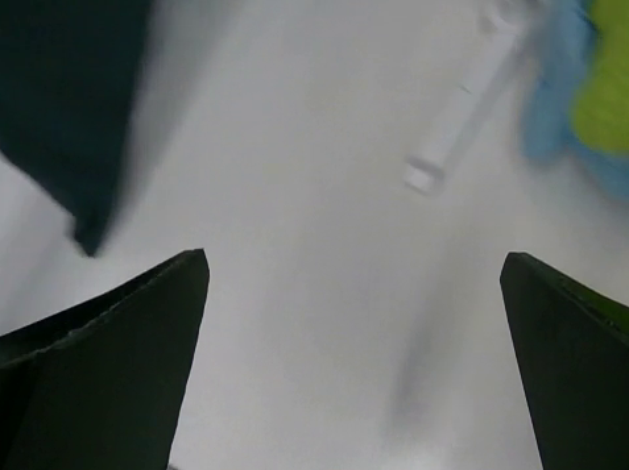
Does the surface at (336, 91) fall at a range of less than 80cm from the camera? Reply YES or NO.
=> YES.
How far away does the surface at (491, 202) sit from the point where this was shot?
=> About 42.3cm.
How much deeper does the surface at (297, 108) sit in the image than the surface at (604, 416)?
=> About 44.2cm.
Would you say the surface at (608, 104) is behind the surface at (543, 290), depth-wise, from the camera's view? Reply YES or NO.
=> YES.
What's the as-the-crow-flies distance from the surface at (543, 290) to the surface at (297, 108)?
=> About 44.5cm.
